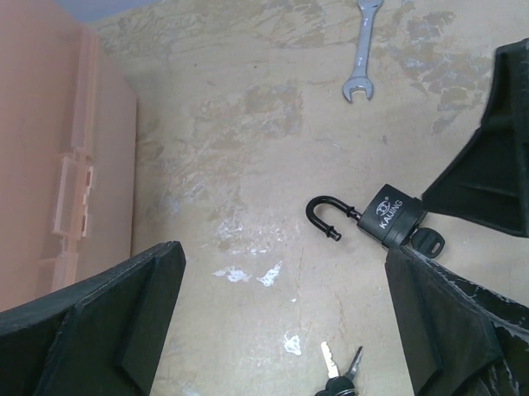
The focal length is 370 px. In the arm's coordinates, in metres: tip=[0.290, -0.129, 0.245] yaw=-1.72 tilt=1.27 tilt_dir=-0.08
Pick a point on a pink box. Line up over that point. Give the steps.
Pink box: pixel (34, 105)
Where the gripper would land: (343, 313)
Gap right in the image ~ -0.236 m
Gap up in the image ~ 0.153 m
Image right, in the arm's axes = (cos(yaw), sin(yaw)) = (cos(-1.72), sin(-1.72)) = (-0.149, -0.989)
Image up, in the arm's axes = (-sin(yaw), cos(yaw)) = (0.989, -0.149)
Move = gap right * image right + gap up * image up = -0.236 * (-0.149, -0.989) + 0.153 * (0.989, -0.149) = (0.186, 0.211) m
Target = tip + move = (0.290, -0.129) + (0.186, 0.211) = (0.476, 0.082) m
Distance to move = sqrt(0.186**2 + 0.211**2) = 0.281 m
Lined up to begin with (within 0.02 m)? 0.281 >= 0.02, so no
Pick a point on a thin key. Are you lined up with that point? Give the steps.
Thin key: pixel (332, 369)
Where the gripper would land: (343, 313)
Gap right in the image ~ -0.011 m
Gap up in the image ~ -0.048 m
Image right, in the arm's axes = (cos(yaw), sin(yaw)) = (cos(-1.72), sin(-1.72)) = (-0.149, -0.989)
Image up, in the arm's axes = (-sin(yaw), cos(yaw)) = (0.989, -0.149)
Move = gap right * image right + gap up * image up = -0.011 * (-0.149, -0.989) + (-0.048) * (0.989, -0.149) = (-0.046, 0.018) m
Target = tip + move = (0.290, -0.129) + (-0.046, 0.018) = (0.244, -0.111) m
Distance to move = sqrt((-0.046)**2 + 0.018**2) = 0.049 m
Lined up (within 0.02 m)? 0.049 >= 0.02, so no
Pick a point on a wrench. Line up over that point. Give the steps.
Wrench: pixel (358, 83)
Where the gripper would land: (343, 313)
Gap right in the image ~ 0.030 m
Gap up in the image ~ 0.258 m
Image right, in the arm's axes = (cos(yaw), sin(yaw)) = (cos(-1.72), sin(-1.72)) = (-0.149, -0.989)
Image up, in the arm's axes = (-sin(yaw), cos(yaw)) = (0.989, -0.149)
Move = gap right * image right + gap up * image up = 0.030 * (-0.149, -0.989) + 0.258 * (0.989, -0.149) = (0.251, -0.068) m
Target = tip + move = (0.290, -0.129) + (0.251, -0.068) = (0.541, -0.197) m
Distance to move = sqrt(0.251**2 + (-0.068)**2) = 0.260 m
Lined up to begin with (within 0.02 m)? 0.260 >= 0.02, so no
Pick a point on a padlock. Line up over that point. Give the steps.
Padlock: pixel (394, 214)
Where the gripper would land: (343, 313)
Gap right in the image ~ 0.055 m
Gap up in the image ~ 0.086 m
Image right, in the arm's axes = (cos(yaw), sin(yaw)) = (cos(-1.72), sin(-1.72)) = (-0.149, -0.989)
Image up, in the arm's axes = (-sin(yaw), cos(yaw)) = (0.989, -0.149)
Move = gap right * image right + gap up * image up = 0.055 * (-0.149, -0.989) + 0.086 * (0.989, -0.149) = (0.077, -0.067) m
Target = tip + move = (0.290, -0.129) + (0.077, -0.067) = (0.367, -0.196) m
Distance to move = sqrt(0.077**2 + (-0.067)**2) = 0.102 m
Lined up to begin with (within 0.02 m)? 0.102 >= 0.02, so no
